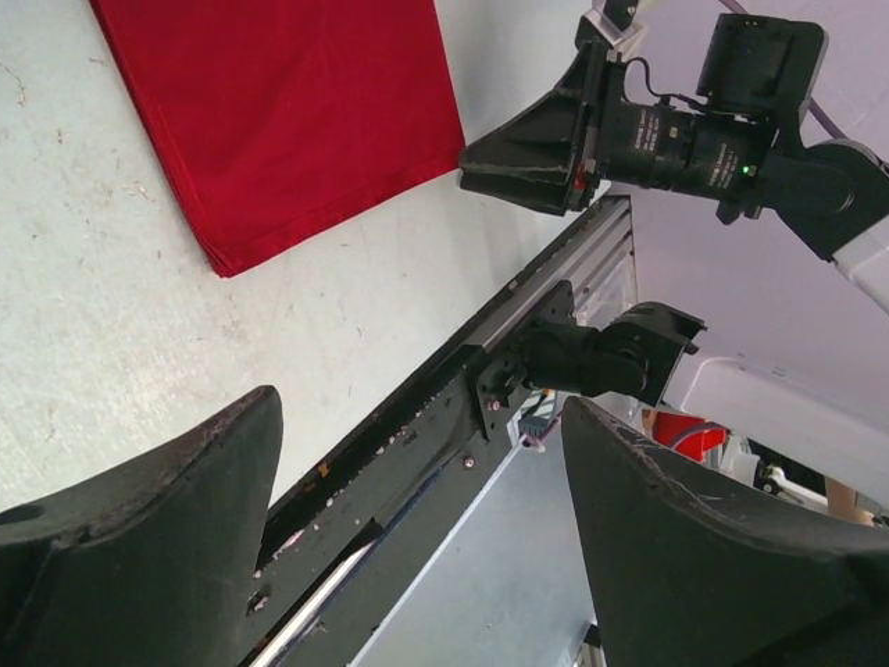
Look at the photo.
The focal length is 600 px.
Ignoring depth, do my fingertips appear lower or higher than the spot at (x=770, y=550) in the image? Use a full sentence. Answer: The fingertips are higher in the image.
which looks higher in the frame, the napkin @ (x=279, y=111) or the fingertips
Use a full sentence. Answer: In the frame, the napkin @ (x=279, y=111) appears higher than the fingertips.
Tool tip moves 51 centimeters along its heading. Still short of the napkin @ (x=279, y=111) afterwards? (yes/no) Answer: No.
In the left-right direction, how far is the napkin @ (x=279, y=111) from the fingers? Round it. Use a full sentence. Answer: Seen from the wrist camera, the napkin @ (x=279, y=111) is offset from the fingertips by 8 centimeters left.
